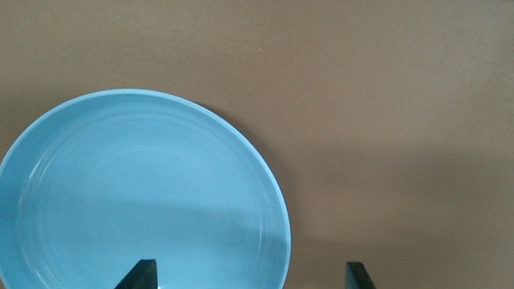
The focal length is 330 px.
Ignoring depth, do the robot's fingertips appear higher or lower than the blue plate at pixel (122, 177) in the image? lower
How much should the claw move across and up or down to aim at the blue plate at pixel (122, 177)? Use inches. left by 3.8 in, up by 1.3 in
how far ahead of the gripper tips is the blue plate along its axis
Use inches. 2.8 in
